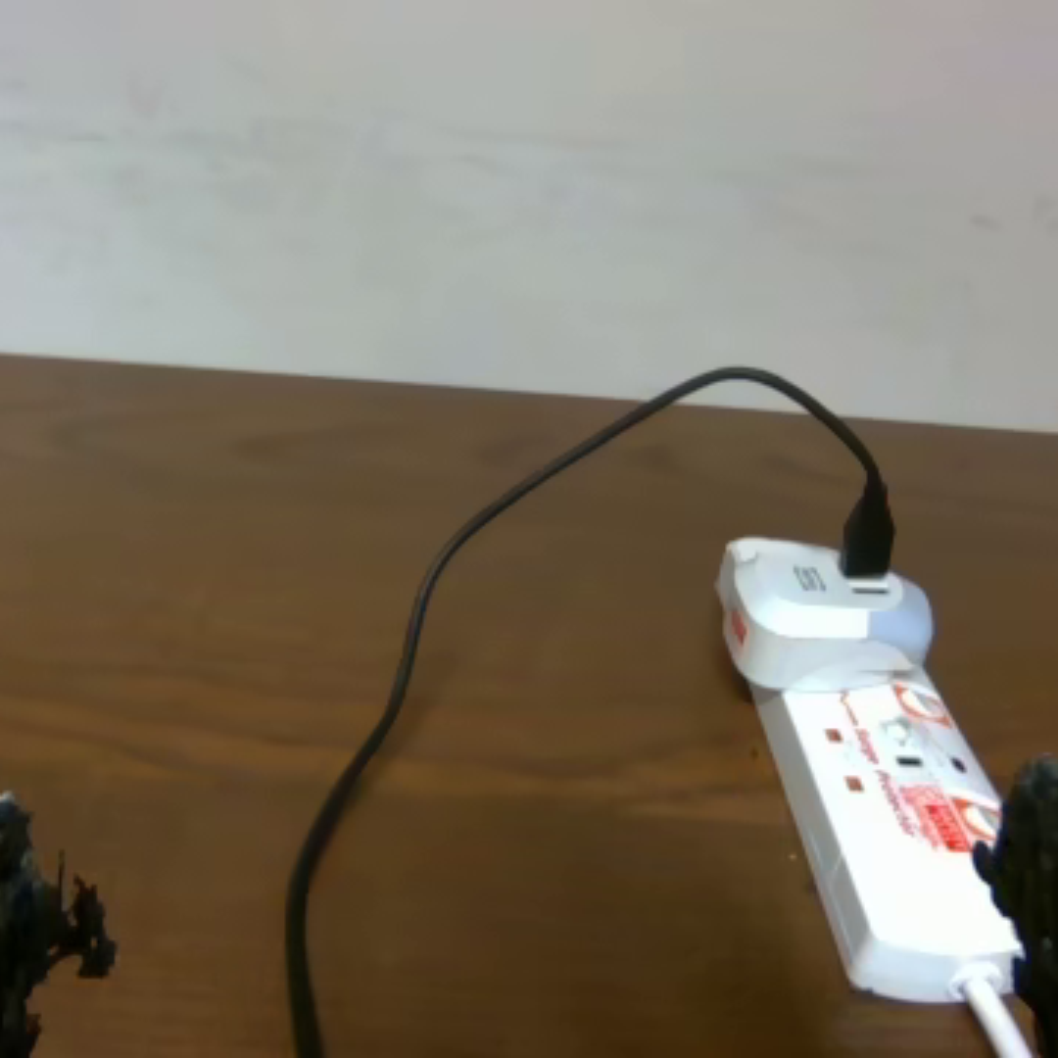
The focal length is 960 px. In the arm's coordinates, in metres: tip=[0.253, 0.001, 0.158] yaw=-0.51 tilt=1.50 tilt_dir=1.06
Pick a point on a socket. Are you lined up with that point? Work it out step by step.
Socket: pixel (894, 809)
Going straight down, the gripper lands: below the image
Gap right in the image ≈ 0.137 m
Gap up in the image ≈ 0.153 m
Image right, in the arm's axes = (cos(yaw), sin(yaw)) = (cos(-0.51), sin(-0.51)) = (0.873, -0.488)
Image up, in the arm's axes = (-sin(yaw), cos(yaw)) = (0.488, 0.873)
Move = gap right * image right + gap up * image up = 0.137 * (0.873, -0.488) + 0.153 * (0.488, 0.873) = (0.194, 0.067) m
New position = tip + move = (0.253, 0.001) + (0.194, 0.067) = (0.447, 0.068) m
Distance to move = sqrt(0.194^2 + 0.067^2) = 0.205 m
Lined up (within 0.02 m)? 0.205 >= 0.02, so no
